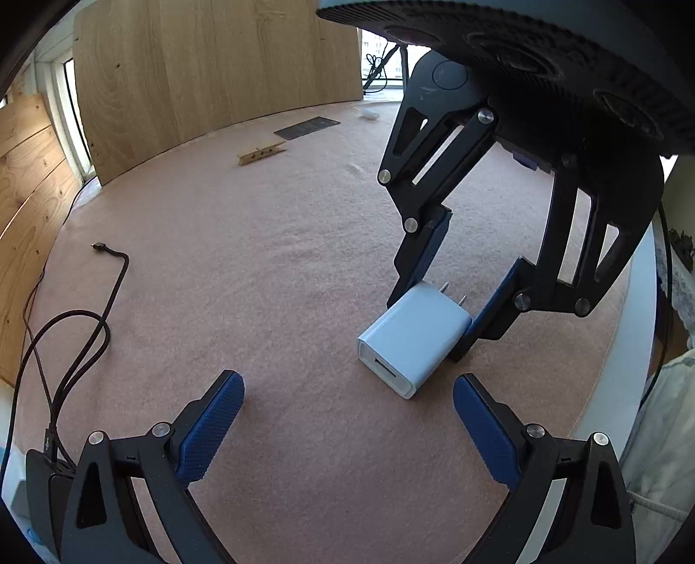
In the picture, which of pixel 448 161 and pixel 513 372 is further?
pixel 513 372

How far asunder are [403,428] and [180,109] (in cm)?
58.0

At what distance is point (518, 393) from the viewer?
0.13 m

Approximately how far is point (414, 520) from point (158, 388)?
6.27 inches

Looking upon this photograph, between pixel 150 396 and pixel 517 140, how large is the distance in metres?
0.23

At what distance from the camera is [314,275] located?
17.8 cm

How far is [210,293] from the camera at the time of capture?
16.9cm

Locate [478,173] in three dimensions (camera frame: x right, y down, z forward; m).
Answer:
(0.163, -0.151, 0.280)

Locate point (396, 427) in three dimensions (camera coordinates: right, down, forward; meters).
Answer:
(0.024, 0.066, 0.120)

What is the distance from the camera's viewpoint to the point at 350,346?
147mm

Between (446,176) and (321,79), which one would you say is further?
(321,79)

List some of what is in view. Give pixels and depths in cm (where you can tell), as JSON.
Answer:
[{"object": "round table", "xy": [278, 269], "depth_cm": 18.1}, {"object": "oak-look panel", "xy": [208, 65]}, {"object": "wooden clothespin", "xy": [260, 153], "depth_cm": 29.2}]

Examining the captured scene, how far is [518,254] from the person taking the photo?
7.68 inches

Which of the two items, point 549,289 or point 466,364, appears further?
point 466,364

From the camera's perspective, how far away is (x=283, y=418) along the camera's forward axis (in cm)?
12.3

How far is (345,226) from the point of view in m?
0.21

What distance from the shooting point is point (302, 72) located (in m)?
0.41

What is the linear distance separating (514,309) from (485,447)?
0.06 meters
